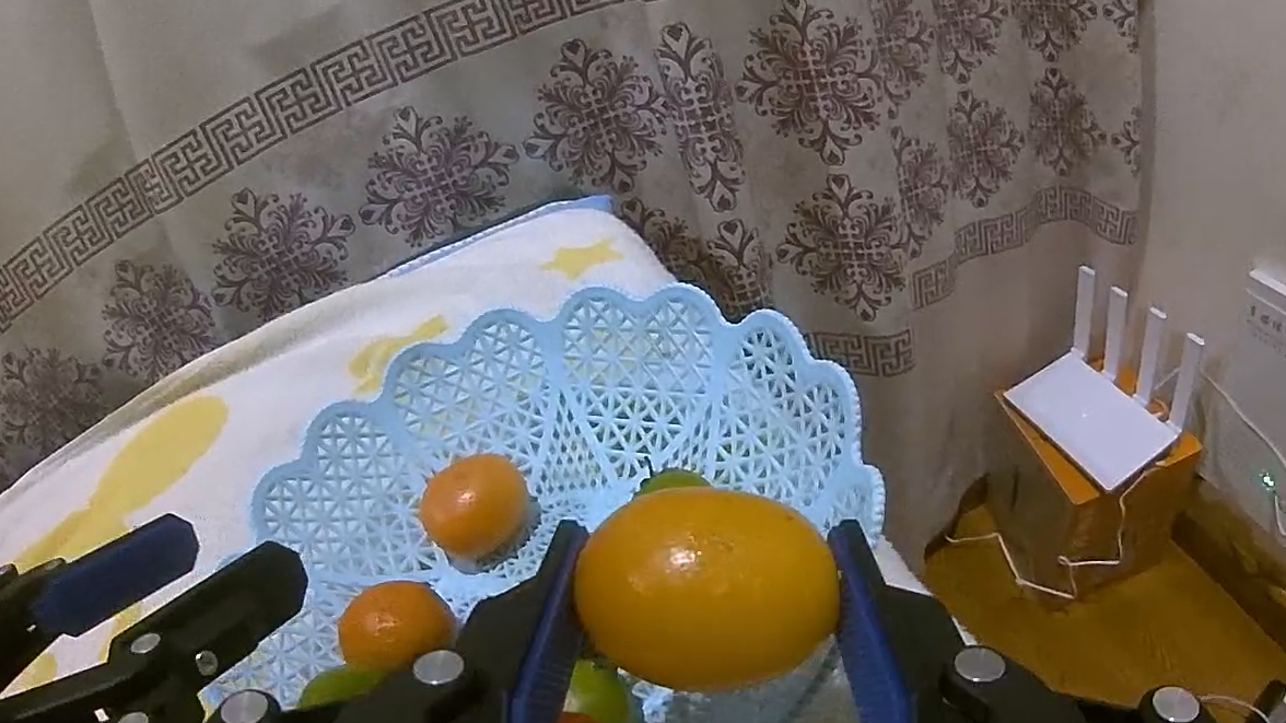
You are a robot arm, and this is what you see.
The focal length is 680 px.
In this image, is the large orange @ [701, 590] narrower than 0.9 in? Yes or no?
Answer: No
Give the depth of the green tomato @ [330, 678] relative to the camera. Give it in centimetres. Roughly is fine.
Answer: Its depth is about 15 cm.
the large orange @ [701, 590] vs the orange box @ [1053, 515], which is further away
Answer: Farther: the orange box
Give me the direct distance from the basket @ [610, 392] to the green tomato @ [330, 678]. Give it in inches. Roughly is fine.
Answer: It comes to 6 in.
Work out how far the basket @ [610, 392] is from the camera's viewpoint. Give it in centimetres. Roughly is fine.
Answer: I'd say 26 cm.
